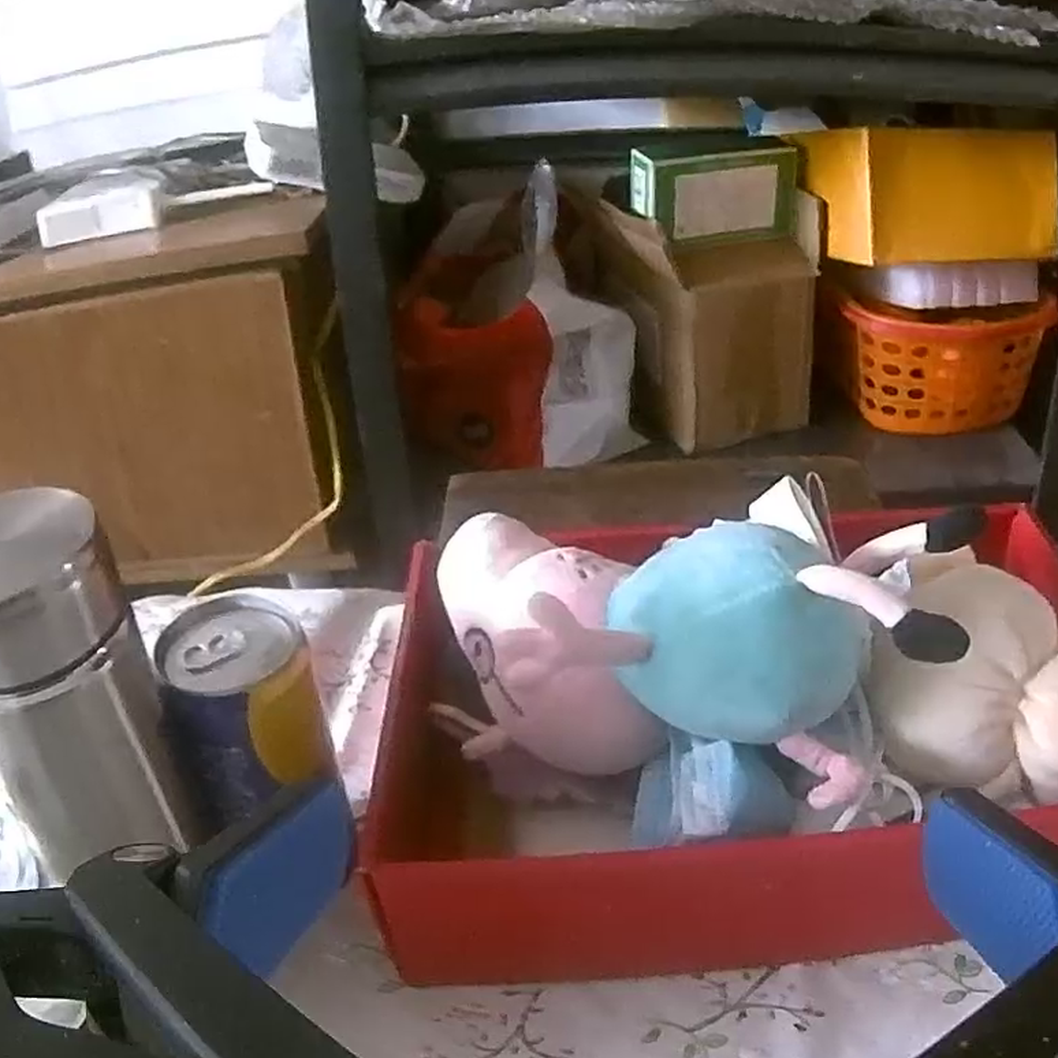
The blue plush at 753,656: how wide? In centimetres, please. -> The blue plush at 753,656: about 6.5 centimetres.
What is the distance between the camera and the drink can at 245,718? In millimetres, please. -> Depth: 310 millimetres.
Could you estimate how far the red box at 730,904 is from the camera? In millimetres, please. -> About 320 millimetres from the camera.
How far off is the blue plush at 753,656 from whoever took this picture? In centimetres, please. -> It's 31.5 centimetres away.
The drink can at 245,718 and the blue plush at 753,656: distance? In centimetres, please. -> They're about 16.4 centimetres apart.
